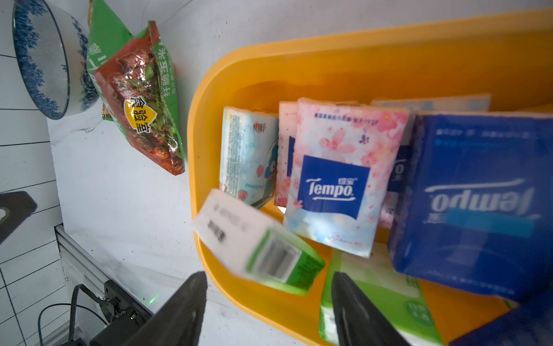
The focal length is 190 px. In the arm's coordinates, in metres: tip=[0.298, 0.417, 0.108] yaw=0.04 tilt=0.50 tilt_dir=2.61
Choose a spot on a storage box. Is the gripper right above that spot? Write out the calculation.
Storage box: at (197, 150)
Going straight down, the gripper lands at: (281, 265)
Error right in the image ≈ -0.067 m
Error up in the image ≈ 0.056 m
Image right, in the arm's axes = (cos(yaw), sin(yaw)) = (cos(0.04), sin(0.04)) = (0.999, 0.040)
Image up, in the arm's axes = (-sin(yaw), cos(yaw)) = (-0.040, 0.999)
Move = error right · image right + error up · image up = -0.067 · (0.999, 0.040) + 0.056 · (-0.040, 0.999) = (-0.069, 0.053) m
Goal = tip + move = (0.298, 0.417) + (-0.069, 0.053) = (0.229, 0.470) m
Distance to move = √((-0.069)² + 0.053²) = 0.087 m
Lined up (within 0.02 m)? 0.087 ≥ 0.02, so no
